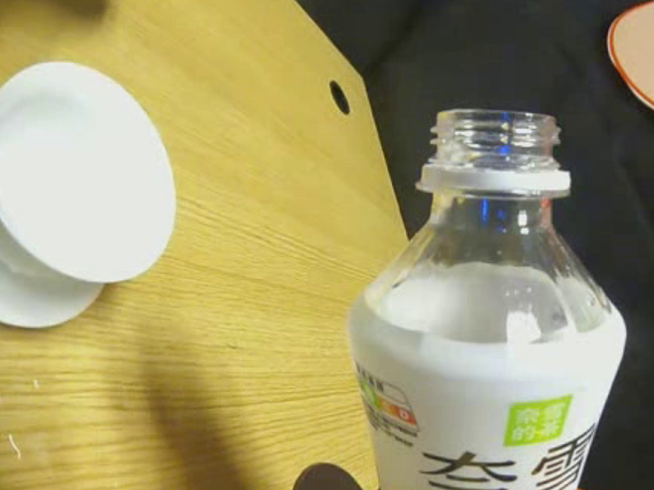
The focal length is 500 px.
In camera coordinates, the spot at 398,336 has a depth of 7.4 cm.
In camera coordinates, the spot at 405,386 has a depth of 7.4 cm.
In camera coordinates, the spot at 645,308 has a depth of 35.2 cm.
